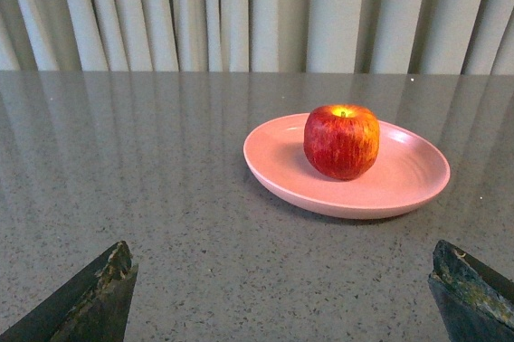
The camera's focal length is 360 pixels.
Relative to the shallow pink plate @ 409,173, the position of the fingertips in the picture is lower.
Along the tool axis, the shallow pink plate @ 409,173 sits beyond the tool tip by 22.7 centimetres.
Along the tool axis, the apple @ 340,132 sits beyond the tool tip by 21.2 centimetres.
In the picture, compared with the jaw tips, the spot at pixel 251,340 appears lower.
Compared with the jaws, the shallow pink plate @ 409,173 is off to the right.
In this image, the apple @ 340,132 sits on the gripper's right.
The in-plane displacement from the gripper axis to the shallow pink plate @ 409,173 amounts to 15.5 centimetres right and 11.1 centimetres down.
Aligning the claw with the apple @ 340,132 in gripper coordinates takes 7.6 centimetres right and 6.0 centimetres down.
